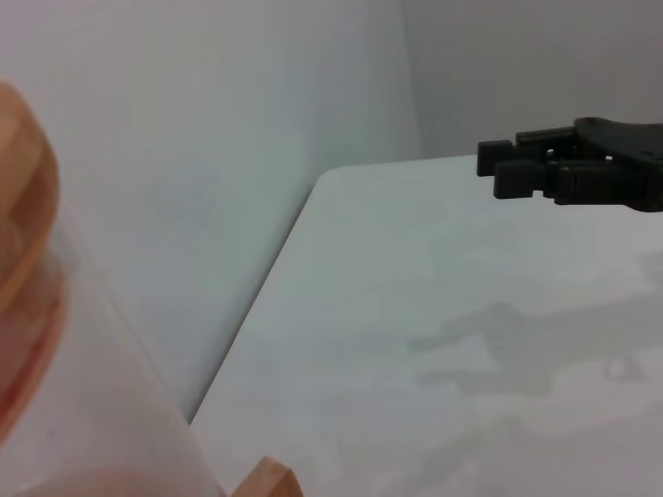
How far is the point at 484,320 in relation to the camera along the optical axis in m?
0.45

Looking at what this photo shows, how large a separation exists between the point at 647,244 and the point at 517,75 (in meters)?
0.58

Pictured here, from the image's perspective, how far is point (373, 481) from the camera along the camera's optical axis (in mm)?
368

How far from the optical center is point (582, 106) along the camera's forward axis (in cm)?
99.6

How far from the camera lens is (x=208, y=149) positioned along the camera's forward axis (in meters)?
0.49

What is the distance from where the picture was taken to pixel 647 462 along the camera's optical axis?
34.2 centimetres

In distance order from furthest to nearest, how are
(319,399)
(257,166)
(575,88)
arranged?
(575,88), (257,166), (319,399)

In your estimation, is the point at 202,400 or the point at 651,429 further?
the point at 202,400

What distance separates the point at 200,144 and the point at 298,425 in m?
0.22

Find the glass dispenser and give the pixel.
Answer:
(62,393)

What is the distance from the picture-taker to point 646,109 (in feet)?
3.19

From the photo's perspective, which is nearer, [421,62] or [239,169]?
[239,169]

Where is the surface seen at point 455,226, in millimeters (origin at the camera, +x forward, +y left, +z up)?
(553, -114, 22)

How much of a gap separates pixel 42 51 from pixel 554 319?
0.36 metres

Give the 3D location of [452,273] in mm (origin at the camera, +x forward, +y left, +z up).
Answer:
(502, -101, -18)

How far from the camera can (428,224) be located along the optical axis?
56.4 cm

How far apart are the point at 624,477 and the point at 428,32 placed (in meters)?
0.80

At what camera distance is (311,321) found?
1.617ft
